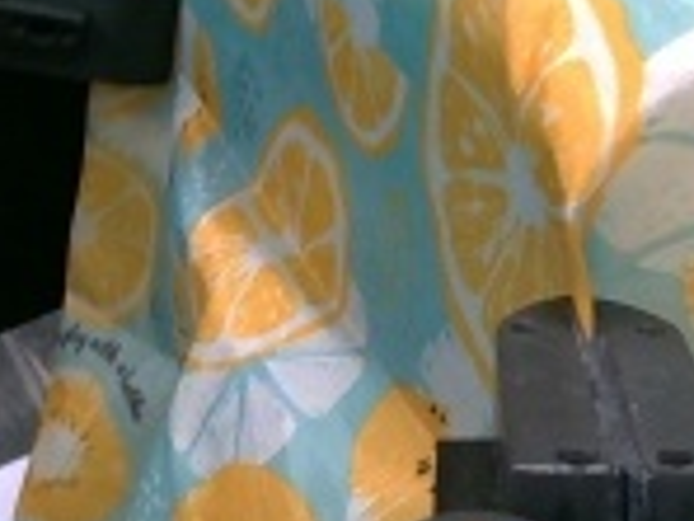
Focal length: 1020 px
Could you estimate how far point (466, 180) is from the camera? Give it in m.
Roughly 0.141 m
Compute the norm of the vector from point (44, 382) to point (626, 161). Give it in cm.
Roughly 149.9 cm
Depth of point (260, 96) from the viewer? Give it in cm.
Roughly 20.8 cm
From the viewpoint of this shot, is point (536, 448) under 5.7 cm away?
Nope
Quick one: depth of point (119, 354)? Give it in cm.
Roughly 27.5 cm
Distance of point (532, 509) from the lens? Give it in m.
Roughly 0.078 m
